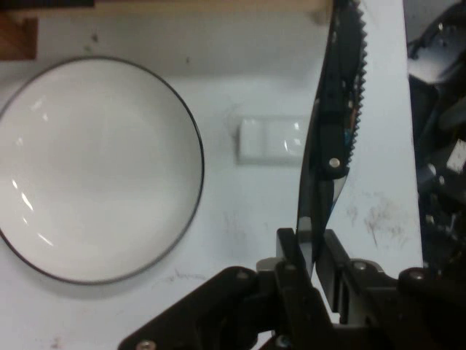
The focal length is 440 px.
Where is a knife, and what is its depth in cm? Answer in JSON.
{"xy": [334, 124], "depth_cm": 14.7}
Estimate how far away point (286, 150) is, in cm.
34.9
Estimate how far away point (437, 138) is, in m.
0.694
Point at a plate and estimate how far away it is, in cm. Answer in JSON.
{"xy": [91, 168], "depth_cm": 36.7}
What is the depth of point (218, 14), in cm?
38.3
